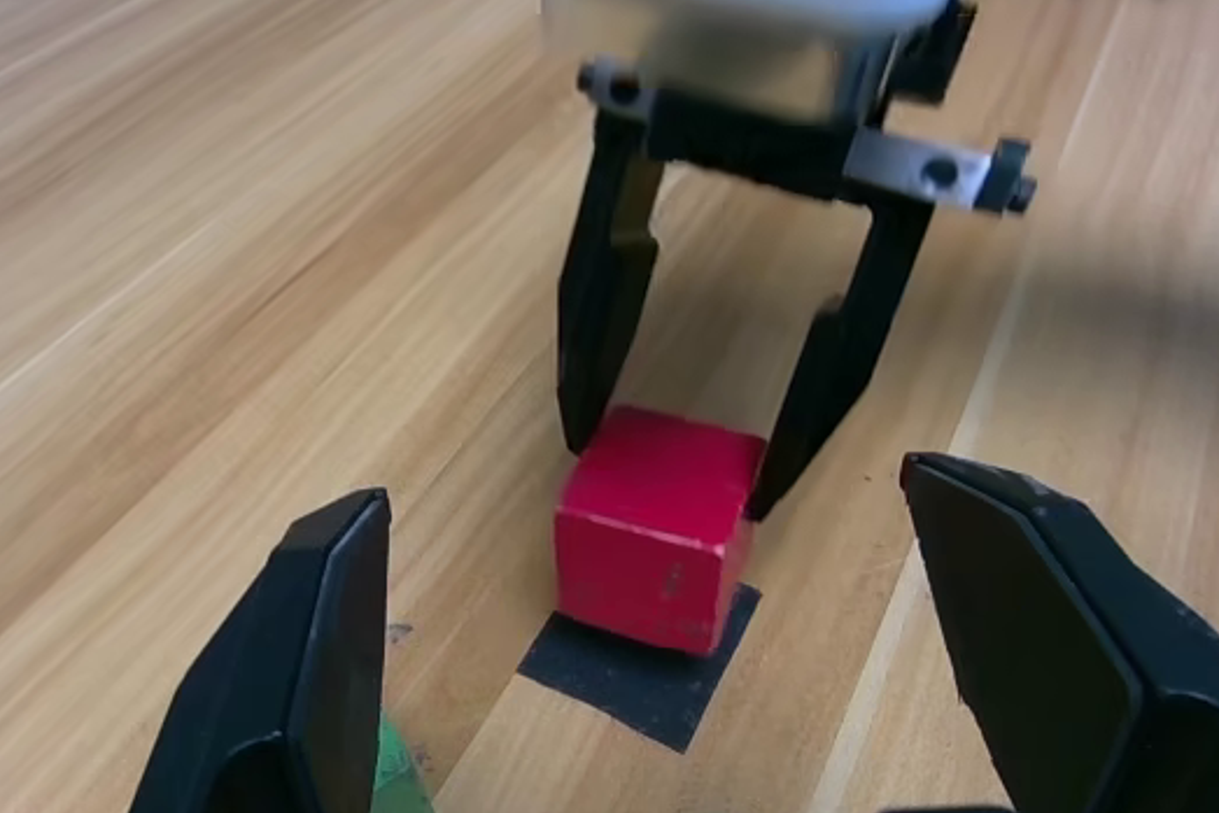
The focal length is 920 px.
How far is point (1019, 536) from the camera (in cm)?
9.7
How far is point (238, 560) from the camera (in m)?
0.271
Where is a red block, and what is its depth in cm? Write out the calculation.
Pixel: (653, 529)
Opposite edges: (626, 633), (680, 421)
Apparent size = sqrt((680 - 626)^2 + (633 - 421)^2) = 219 px
Actual size ≈ 5.5 cm
Distance from the camera = focal length * actual size / apparent size = 920 * 5.5 / 219 = 23.1 cm
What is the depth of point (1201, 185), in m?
0.366
